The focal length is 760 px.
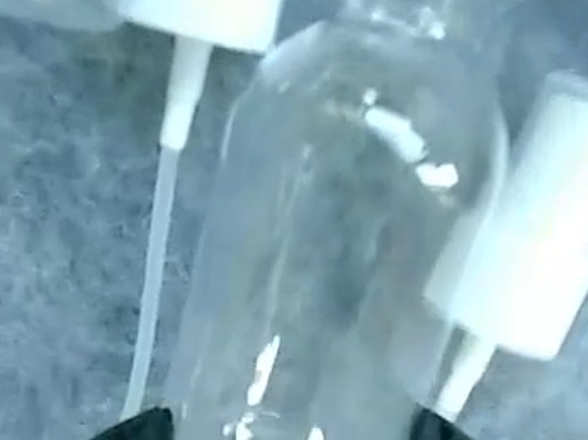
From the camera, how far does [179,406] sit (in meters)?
0.141

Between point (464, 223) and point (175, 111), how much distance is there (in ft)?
0.167

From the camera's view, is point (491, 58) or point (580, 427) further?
point (580, 427)

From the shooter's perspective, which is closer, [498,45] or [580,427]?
[498,45]

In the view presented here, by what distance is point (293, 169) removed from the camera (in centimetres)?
13.0

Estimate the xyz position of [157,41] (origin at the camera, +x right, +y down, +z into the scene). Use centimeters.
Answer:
(-2.2, -2.9, 12.5)

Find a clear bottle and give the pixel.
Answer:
[327, 289]

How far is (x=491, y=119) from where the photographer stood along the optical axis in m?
0.130

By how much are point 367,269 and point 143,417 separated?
4.6cm

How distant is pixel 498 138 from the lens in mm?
130

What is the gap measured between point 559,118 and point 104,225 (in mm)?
75

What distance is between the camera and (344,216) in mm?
132

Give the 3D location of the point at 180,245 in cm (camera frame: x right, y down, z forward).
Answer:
(-2.0, 0.4, 13.5)

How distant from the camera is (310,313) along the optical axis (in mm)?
135

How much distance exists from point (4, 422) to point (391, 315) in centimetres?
7.8

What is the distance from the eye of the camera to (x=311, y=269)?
13.4 cm

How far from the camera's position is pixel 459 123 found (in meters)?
0.129
